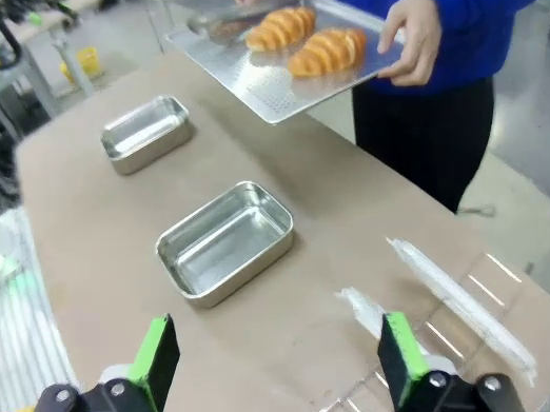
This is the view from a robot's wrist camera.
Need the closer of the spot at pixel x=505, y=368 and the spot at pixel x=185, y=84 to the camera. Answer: spot at pixel x=505, y=368
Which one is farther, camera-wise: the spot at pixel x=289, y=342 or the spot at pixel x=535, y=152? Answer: spot at pixel x=535, y=152
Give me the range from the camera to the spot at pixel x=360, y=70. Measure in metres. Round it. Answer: 0.51
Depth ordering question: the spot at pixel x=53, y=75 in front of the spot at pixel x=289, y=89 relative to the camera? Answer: no
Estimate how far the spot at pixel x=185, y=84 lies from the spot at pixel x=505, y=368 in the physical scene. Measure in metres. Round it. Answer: 0.87
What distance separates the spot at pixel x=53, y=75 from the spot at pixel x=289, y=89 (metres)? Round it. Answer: 3.50
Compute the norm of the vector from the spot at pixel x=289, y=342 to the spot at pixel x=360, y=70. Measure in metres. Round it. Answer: 0.38
